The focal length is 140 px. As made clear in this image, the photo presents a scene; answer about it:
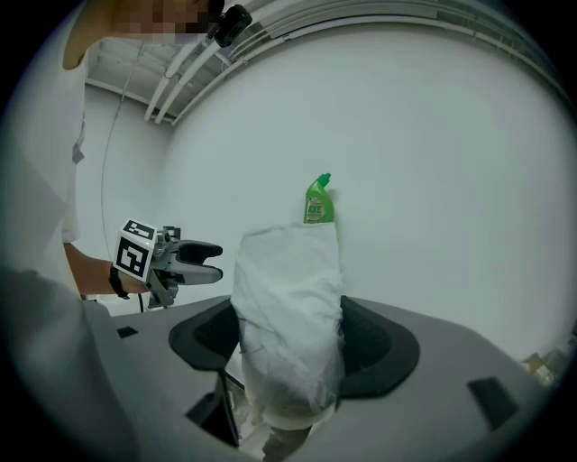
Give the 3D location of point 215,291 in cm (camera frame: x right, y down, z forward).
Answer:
(-42.6, 35.6, 67.9)

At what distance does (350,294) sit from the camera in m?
0.361

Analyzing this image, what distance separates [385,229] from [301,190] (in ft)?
0.942

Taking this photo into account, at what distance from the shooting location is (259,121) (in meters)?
0.576

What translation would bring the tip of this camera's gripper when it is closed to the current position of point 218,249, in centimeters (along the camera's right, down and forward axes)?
(-16.0, -0.4, 18.9)

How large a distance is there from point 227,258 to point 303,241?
0.636 metres

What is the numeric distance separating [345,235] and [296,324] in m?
0.356

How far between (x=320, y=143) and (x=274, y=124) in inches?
10.42

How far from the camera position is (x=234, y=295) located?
0.077 m

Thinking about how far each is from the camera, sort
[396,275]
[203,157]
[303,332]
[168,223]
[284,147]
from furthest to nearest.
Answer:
1. [168,223]
2. [203,157]
3. [284,147]
4. [396,275]
5. [303,332]

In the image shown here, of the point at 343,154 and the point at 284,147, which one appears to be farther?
the point at 284,147

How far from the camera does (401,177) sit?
30.7cm

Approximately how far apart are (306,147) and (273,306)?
0.514 meters

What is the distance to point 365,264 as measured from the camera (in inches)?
13.72

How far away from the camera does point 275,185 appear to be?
19.90 inches

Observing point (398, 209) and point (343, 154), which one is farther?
point (343, 154)

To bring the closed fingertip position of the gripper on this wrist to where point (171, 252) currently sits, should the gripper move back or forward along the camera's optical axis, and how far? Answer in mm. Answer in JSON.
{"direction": "forward", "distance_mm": 108}

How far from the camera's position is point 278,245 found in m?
0.086

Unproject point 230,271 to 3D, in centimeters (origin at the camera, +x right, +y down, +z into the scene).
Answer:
(-28.8, 20.6, 61.2)

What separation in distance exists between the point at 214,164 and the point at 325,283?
3.042 ft

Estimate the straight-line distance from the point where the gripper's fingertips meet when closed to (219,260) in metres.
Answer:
0.667

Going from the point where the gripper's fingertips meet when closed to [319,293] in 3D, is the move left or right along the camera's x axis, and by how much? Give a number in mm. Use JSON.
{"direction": "right", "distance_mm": 24}

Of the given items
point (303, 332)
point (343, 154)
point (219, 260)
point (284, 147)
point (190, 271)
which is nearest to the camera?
point (303, 332)

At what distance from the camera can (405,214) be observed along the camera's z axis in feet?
0.994

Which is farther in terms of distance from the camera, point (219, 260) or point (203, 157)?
point (203, 157)

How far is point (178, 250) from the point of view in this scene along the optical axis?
228mm

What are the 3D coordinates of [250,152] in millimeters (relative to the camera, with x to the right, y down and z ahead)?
(-189, -365, 585)
